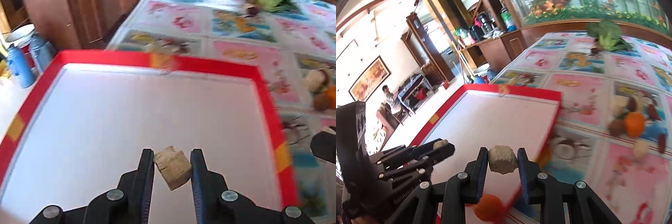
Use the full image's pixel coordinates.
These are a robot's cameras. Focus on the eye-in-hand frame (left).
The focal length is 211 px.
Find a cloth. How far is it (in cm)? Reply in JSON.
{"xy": [241, 28], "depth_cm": 35.0}
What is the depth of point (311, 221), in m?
0.06
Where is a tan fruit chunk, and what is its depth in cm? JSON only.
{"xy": [173, 167], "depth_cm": 10.4}
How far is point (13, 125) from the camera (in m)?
0.16
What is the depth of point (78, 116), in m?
0.20
